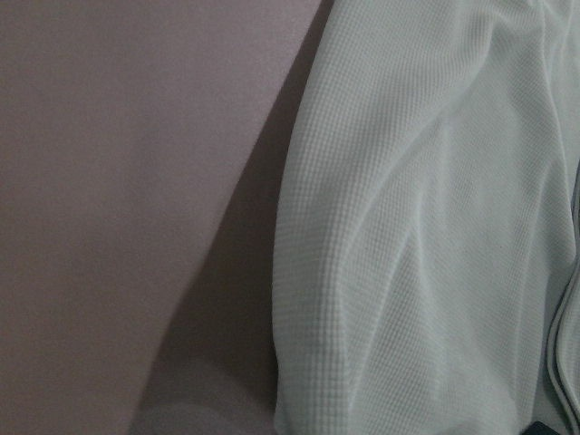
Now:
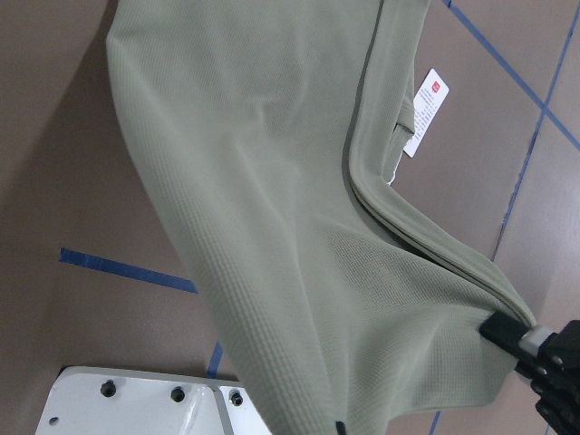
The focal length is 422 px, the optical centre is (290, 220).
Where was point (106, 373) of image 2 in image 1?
out of view
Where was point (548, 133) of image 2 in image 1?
out of view
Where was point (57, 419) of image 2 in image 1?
out of view
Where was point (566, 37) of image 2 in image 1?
out of view
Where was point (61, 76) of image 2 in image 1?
[166, 277]
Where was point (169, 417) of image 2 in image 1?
out of view
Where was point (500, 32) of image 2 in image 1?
out of view
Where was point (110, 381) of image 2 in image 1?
out of view
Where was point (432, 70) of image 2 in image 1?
out of view
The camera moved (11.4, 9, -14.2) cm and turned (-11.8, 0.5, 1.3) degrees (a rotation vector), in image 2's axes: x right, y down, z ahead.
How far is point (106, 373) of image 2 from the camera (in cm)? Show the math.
Match in image 1: out of view, so can't triangulate
Depth ≈ 34.0 cm
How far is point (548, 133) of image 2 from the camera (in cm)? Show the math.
Match in image 1: out of view, so can't triangulate
Depth ≈ 66.3 cm
